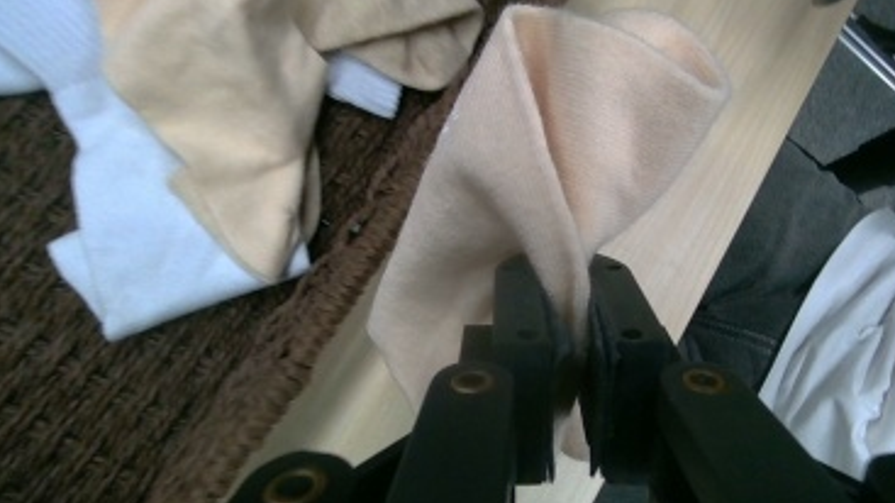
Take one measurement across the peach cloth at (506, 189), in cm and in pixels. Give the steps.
True span ≈ 3.4 cm
Endpoints: (435, 146), (599, 247)
Apparent span = sqrt((599 - 435)^2 + (247 - 146)^2) = 193 px
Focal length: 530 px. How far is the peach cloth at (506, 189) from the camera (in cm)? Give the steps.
Distance = focal length * true span / apparent span = 530 * 3.4 / 193 = 9.3 cm
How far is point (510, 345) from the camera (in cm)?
7.8
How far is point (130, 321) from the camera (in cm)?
20.6
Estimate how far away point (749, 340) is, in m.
0.393
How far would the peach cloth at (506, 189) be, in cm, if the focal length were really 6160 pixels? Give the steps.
Distance = focal length * true span / apparent span = 6160 * 3.4 / 193 = 108.5 cm
